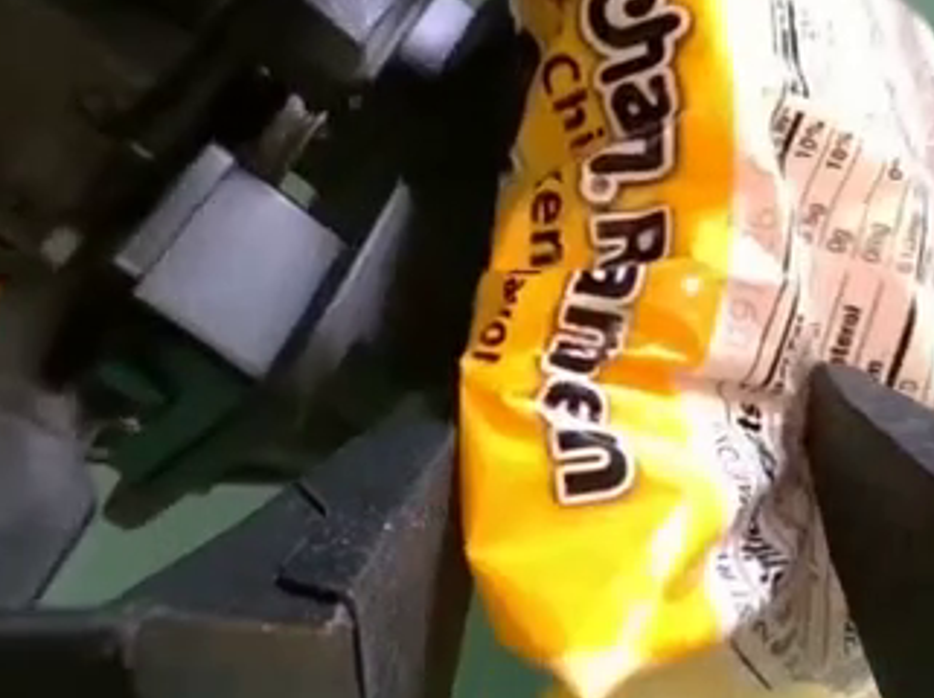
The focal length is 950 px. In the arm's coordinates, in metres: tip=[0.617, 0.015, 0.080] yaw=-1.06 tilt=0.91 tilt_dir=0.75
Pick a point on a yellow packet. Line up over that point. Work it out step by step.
Yellow packet: pixel (734, 245)
Spot straight below the gripper: (749, 549)
Gap right in the picture ≈ 0.011 m
Gap up in the picture ≈ 0.011 m
Picture right, in the arm's axes = (cos(yaw), sin(yaw)) = (cos(-1.06), sin(-1.06)) = (0.489, -0.872)
Picture up, in the arm's axes = (-sin(yaw), cos(yaw)) = (0.872, 0.489)
Move = gap right × picture right + gap up × picture up = 0.011 × (0.489, -0.872) + 0.011 × (0.872, 0.489) = (0.015, -0.004) m
New position = tip + move = (0.617, 0.015) + (0.015, -0.004) = (0.632, 0.011) m
Length of the move = √(0.015² + (-0.004)²) = 0.016 m
Already lined up (within 0.02 m)? 0.016 < 0.02, so yes
